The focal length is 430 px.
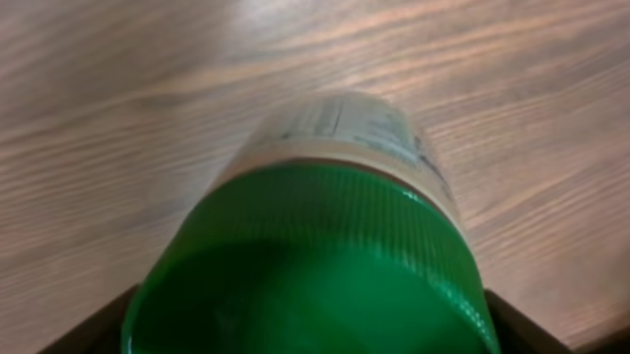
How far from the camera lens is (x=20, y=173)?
24.4cm

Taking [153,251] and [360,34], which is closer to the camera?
[360,34]

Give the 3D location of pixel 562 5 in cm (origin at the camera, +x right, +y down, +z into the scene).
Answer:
(16.2, -11.2, 27.3)

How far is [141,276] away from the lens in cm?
28.9

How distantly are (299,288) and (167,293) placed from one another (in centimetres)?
2.0

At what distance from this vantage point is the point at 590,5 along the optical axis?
27.7 cm

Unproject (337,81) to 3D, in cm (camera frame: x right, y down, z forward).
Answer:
(1.4, -5.9, 26.2)

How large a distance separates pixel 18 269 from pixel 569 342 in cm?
47.1

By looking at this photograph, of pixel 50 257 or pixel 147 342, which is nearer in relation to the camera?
pixel 147 342

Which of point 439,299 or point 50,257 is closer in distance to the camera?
point 439,299

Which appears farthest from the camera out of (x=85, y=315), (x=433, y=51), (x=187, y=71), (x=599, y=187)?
(x=599, y=187)

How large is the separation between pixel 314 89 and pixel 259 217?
0.676 feet

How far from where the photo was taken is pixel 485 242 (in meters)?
0.342

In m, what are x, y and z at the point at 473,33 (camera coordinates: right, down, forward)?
(0.101, -0.092, 0.268)

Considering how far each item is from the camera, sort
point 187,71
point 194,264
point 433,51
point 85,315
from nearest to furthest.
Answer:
1. point 194,264
2. point 187,71
3. point 433,51
4. point 85,315

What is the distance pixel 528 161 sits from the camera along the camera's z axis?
319 millimetres

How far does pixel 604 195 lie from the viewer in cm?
34.9

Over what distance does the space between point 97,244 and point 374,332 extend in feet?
0.837

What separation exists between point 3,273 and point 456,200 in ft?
1.021

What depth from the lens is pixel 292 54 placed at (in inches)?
9.80

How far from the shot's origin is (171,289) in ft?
0.211

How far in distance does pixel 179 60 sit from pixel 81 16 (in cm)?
5.4

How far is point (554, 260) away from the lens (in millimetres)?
368
